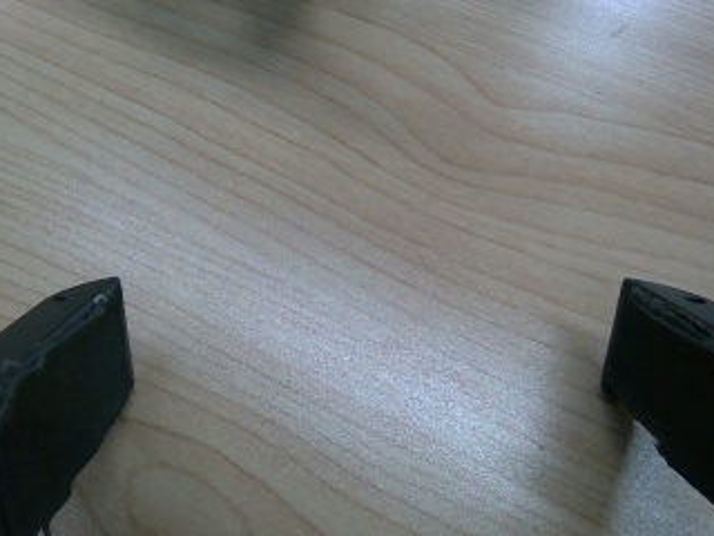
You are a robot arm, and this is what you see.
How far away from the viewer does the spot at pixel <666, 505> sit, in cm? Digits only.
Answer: 9.2
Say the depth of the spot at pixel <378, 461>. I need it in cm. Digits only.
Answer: 9.2
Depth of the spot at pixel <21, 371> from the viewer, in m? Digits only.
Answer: 0.056
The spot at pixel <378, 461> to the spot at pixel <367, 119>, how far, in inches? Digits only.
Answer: 3.3
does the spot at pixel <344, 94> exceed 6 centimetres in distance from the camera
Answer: yep
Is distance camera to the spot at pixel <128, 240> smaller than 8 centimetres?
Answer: nope
